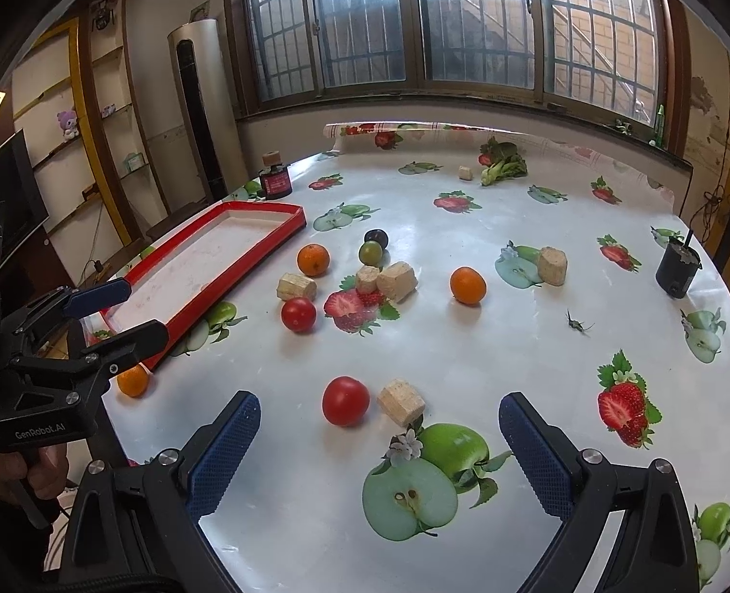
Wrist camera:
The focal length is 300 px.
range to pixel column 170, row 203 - 183.7 cm
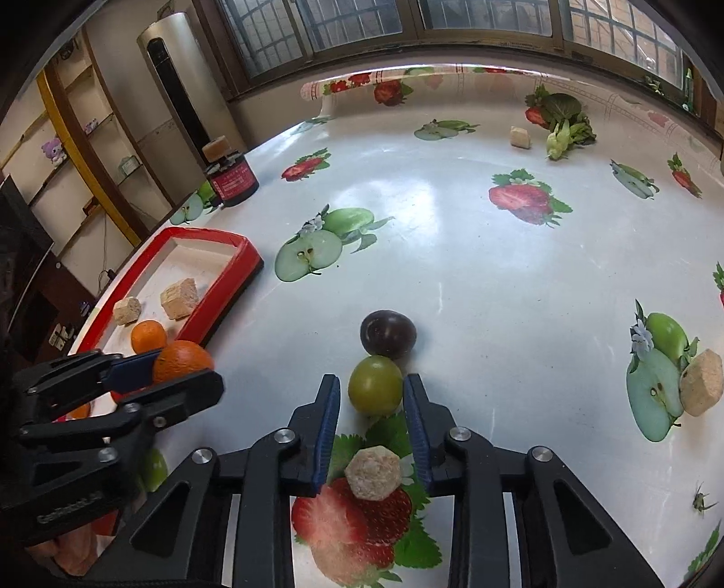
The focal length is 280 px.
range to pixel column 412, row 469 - 11.1 cm
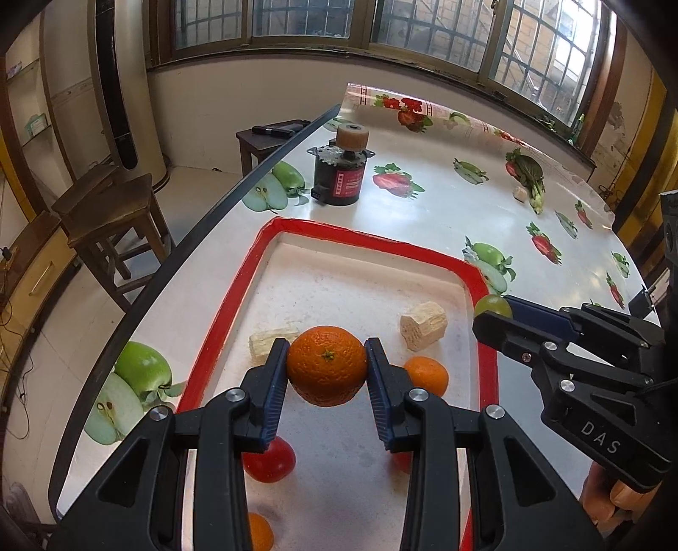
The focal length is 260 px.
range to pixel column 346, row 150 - 24.8 cm
